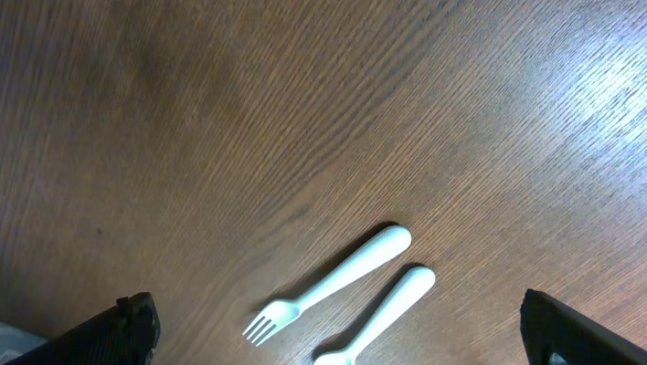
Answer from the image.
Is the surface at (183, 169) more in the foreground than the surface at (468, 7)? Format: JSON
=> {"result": false}
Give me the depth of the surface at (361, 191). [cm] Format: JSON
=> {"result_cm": 23.7}
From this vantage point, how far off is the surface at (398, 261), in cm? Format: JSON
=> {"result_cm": 26.1}
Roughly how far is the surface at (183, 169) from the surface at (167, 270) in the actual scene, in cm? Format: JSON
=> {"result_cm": 9.3}
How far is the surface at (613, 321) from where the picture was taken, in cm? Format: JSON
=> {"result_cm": 27.1}
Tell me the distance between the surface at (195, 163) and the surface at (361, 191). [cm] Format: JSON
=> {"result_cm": 11.1}
